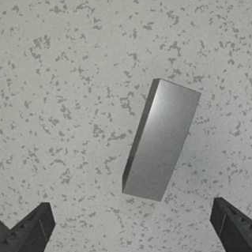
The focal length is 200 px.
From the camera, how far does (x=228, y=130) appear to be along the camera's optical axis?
24.6 cm

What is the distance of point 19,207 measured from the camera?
267mm

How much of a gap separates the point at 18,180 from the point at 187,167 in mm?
237

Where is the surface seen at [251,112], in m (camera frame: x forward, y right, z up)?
(0.241, 0.172, 0.019)

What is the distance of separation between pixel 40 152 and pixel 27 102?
6.7 centimetres

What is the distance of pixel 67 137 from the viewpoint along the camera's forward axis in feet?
0.803

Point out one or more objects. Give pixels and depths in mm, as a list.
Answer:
- block [159,139]: 201 mm

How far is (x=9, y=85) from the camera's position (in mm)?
229

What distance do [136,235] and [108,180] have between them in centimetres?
10.6

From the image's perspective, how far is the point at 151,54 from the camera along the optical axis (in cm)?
22.5

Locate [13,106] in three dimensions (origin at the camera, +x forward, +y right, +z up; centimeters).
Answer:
(23.5, -14.6, 2.6)

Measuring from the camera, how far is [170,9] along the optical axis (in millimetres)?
213

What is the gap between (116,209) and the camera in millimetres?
268

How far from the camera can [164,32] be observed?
219 millimetres
